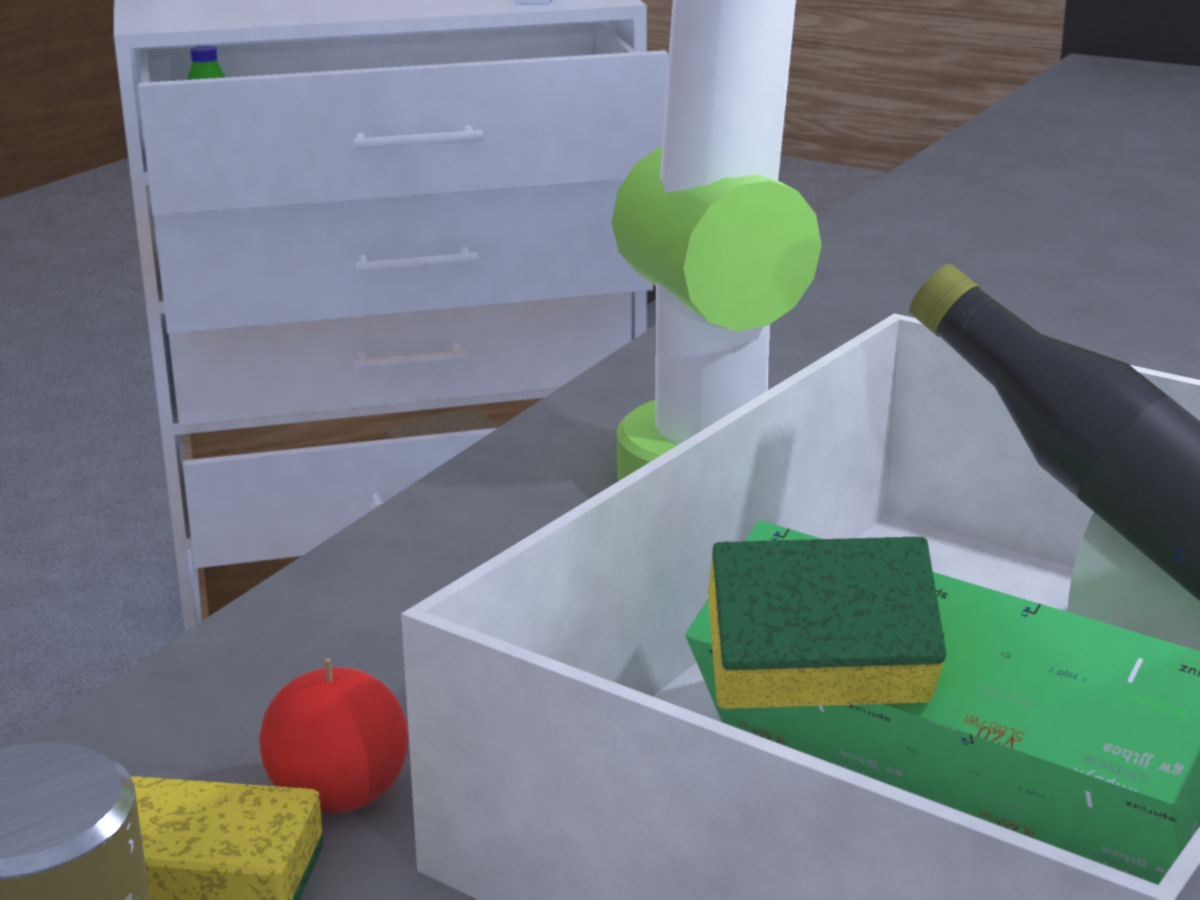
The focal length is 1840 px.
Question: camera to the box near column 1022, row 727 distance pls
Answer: approx. 71.3 centimetres

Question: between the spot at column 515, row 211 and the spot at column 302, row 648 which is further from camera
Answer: the spot at column 515, row 211

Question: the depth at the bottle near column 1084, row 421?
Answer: approx. 79.7 centimetres

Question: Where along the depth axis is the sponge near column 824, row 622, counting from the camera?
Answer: approx. 71.0 centimetres

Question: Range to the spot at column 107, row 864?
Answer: approx. 59.7 centimetres

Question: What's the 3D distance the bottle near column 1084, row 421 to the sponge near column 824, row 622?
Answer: approx. 17.1 centimetres

